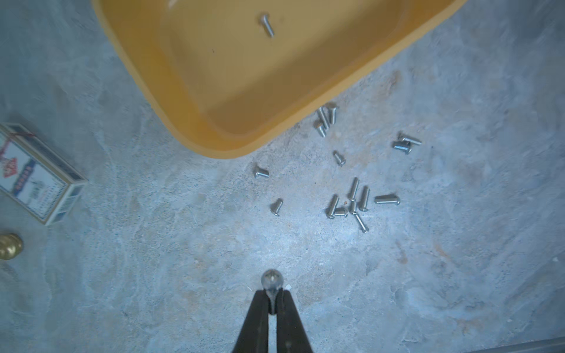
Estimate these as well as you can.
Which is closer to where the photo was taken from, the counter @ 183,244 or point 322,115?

Point 322,115.

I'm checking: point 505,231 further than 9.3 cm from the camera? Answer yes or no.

Yes.

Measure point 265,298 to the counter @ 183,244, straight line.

Approx. 17.5 cm.

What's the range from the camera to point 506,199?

Approx. 20.7 cm.

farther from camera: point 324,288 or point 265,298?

Point 324,288.

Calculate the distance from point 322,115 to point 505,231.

Approx. 23.3 cm.

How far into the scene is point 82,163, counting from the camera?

Approx. 21.2 cm.

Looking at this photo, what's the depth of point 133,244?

Approx. 22.8 cm.

